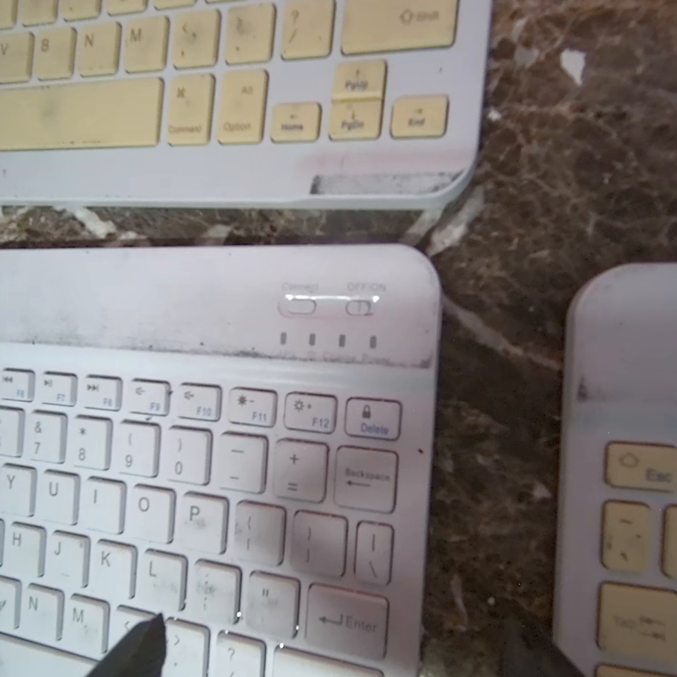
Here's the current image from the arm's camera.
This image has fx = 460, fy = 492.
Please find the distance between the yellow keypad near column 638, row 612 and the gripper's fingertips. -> 68 mm
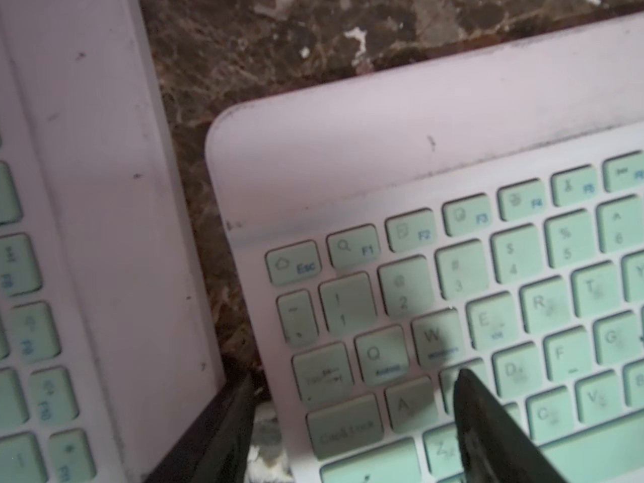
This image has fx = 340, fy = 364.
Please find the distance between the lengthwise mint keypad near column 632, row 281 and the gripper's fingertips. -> 90 mm
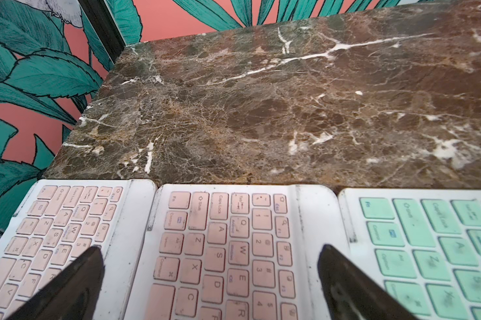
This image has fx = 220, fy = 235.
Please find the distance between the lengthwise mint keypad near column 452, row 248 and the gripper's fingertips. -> 155 mm
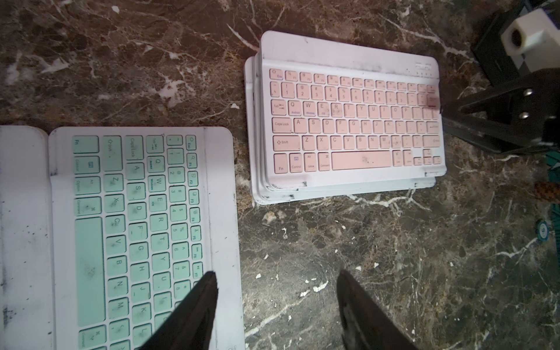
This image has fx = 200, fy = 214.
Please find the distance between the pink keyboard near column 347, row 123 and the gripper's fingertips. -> 183 mm
